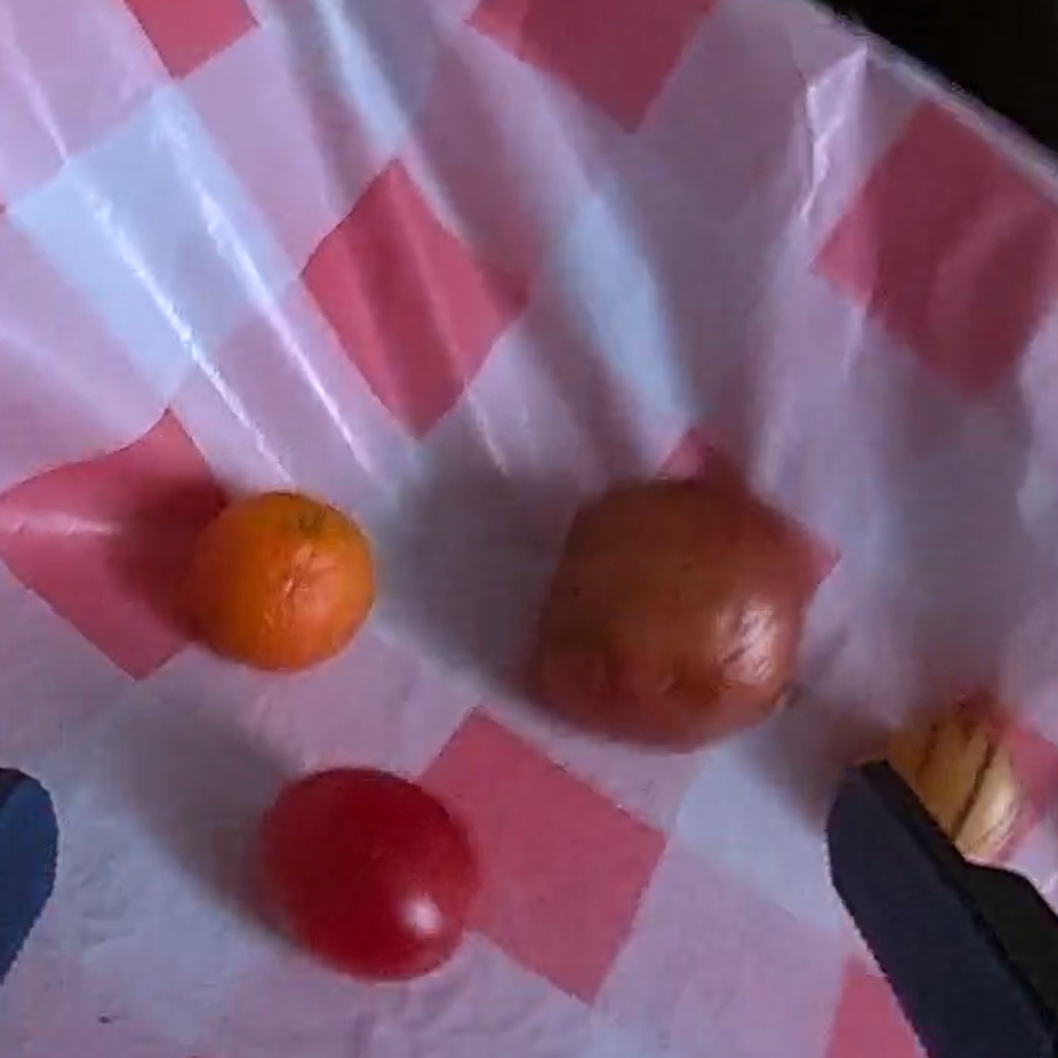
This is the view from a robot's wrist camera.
- Someone sees this photo directly on a screen. Which half, left or right, should they look at to find the small red fruit at pixel column 367, row 874?
1: right
2: left
- 2: left
- Which way, left or right, should the view swing so the shot moves off the large brownish-red fruit at pixel column 672, row 612 and onto the yellow striped fruit at pixel column 963, row 772?
1: right
2: left
- 1: right
- Told to pick the object farther right in the photo, which should the robot choose: the large brownish-red fruit at pixel column 672, row 612 or the small red fruit at pixel column 367, row 874?
1: the small red fruit
2: the large brownish-red fruit
- 2: the large brownish-red fruit
